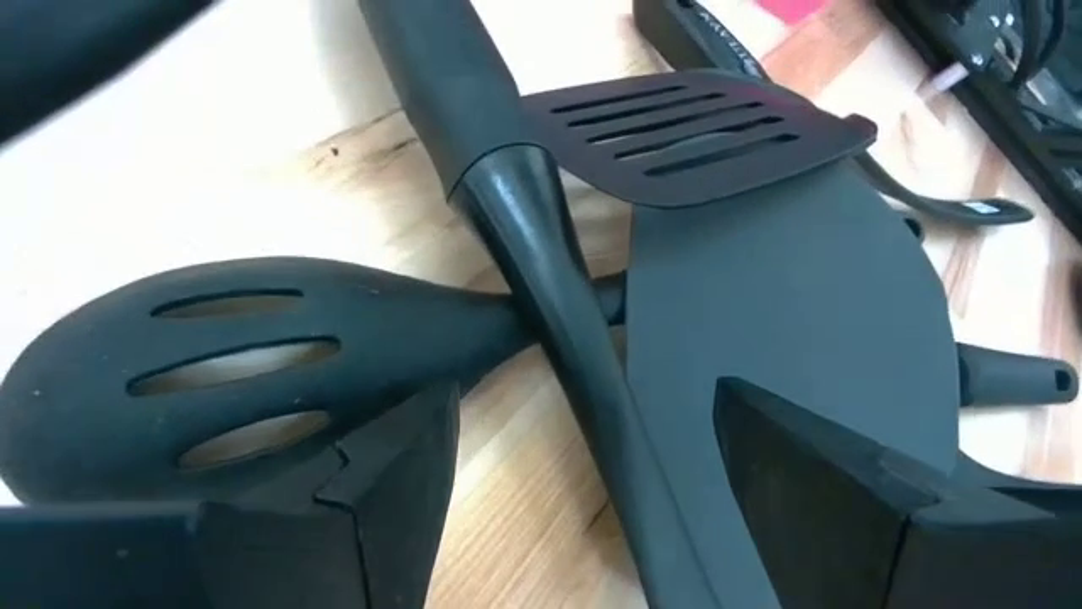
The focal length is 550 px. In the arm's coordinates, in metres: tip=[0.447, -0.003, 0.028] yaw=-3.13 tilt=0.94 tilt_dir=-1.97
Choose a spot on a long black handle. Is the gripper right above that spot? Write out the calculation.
Long black handle: pixel (550, 305)
Going straight down, the gripper lands at: (515, 446)
Error right in the picture: about -0.006 m, ignoring height (the point only appears right of the landing spot because of the viewpoint)
Error up in the picture: about 0.024 m
Picture right, in the arm's axes = (cos(yaw), sin(yaw)) = (cos(-3.13), sin(-3.13)) = (-1.000, -0.012)
Picture up, in the arm's axes = (-sin(yaw), cos(yaw)) = (0.012, -1.000)
Move = error right * picture right + error up * picture up = -0.006 * (-1.000, -0.012) + 0.024 * (0.012, -1.000) = (0.006, -0.024) m
Goal = tip + move = (0.447, -0.003) + (0.006, -0.024) = (0.453, -0.027) m
Distance to move = sqrt(0.006^2 + (-0.024)^2) = 0.025 m
Lined up (within 0.02 m)? 0.025 >= 0.02, so no
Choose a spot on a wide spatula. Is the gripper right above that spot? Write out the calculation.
Wide spatula: pixel (795, 322)
Going straight down, the gripper lands at: (515, 446)
Error right in the picture: about 0.065 m
Error up in the picture: about 0.032 m
Picture right, in the arm's axes = (cos(yaw), sin(yaw)) = (cos(-3.13), sin(-3.13)) = (-1.000, -0.012)
Picture up, in the arm's axes = (-sin(yaw), cos(yaw)) = (0.012, -1.000)
Move = error right * picture right + error up * picture up = 0.065 * (-1.000, -0.012) + 0.032 * (0.012, -1.000) = (-0.065, -0.033) m
Goal = tip + move = (0.447, -0.003) + (-0.065, -0.033) = (0.382, -0.036) m
Distance to move = sqrt((-0.065)^2 + (-0.033)^2) = 0.073 m
Lined up (within 0.02 m)? 0.073 >= 0.02, so no
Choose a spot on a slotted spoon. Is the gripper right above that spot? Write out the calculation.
Slotted spoon: pixel (222, 354)
Going straight down, the gripper lands at: (515, 446)
Error right in the picture: about -0.068 m
Error up in the picture: about 0.008 m
Picture right, in the arm's axes = (cos(yaw), sin(yaw)) = (cos(-3.13), sin(-3.13)) = (-1.000, -0.012)
Picture up, in the arm's axes = (-sin(yaw), cos(yaw)) = (0.012, -1.000)
Move = error right * picture right + error up * picture up = -0.068 * (-1.000, -0.012) + 0.008 * (0.012, -1.000) = (0.068, -0.007) m
Goal = tip + move = (0.447, -0.003) + (0.068, -0.007) = (0.515, -0.010) m
Distance to move = sqrt(0.068^2 + (-0.007)^2) = 0.068 m
Lined up (within 0.02 m)? 0.068 >= 0.02, so no
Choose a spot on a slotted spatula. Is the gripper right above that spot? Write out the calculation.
Slotted spatula: pixel (694, 137)
Going straight down, the gripper lands at: (515, 446)
Error right in the picture: about 0.030 m
Error up in the picture: about 0.077 m
Picture right, in the arm's axes = (cos(yaw), sin(yaw)) = (cos(-3.13), sin(-3.13)) = (-1.000, -0.012)
Picture up, in the arm's axes = (-sin(yaw), cos(yaw)) = (0.012, -1.000)
Move = error right * picture right + error up * picture up = 0.030 * (-1.000, -0.012) + 0.077 * (0.012, -1.000) = (-0.029, -0.077) m
Goal = tip + move = (0.447, -0.003) + (-0.029, -0.077) = (0.418, -0.080) m
Distance to move = sqrt((-0.029)^2 + (-0.077)^2) = 0.082 m
Lined up (within 0.02 m)? 0.082 >= 0.02, so no
